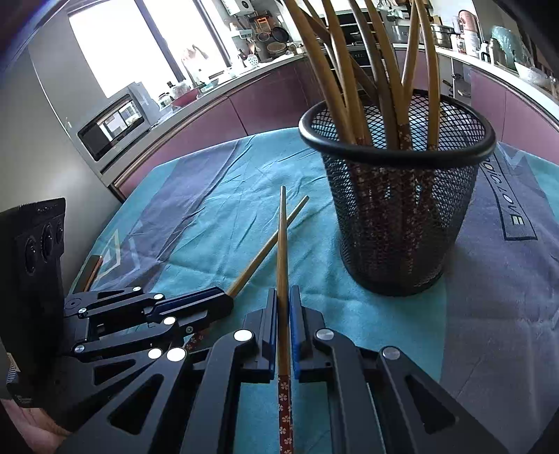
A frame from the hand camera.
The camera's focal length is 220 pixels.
- What's the z-distance of the spot at pixel (322, 105) from the camera in inches? Number only.
= 3.7
- From the camera, how far is the spot at pixel (314, 173) in inches? Number only.
= 8.4
- Which one is closer to the lens, the spot at pixel (200, 145) or the spot at pixel (321, 72), in this image?
= spot at pixel (321, 72)
- Is the spot at pixel (292, 254) farther from the camera than the spot at pixel (282, 333), or is it the other way around?
= spot at pixel (292, 254)
- Depth of the spot at pixel (200, 114) from the viewer in inches? Number only.
= 30.2
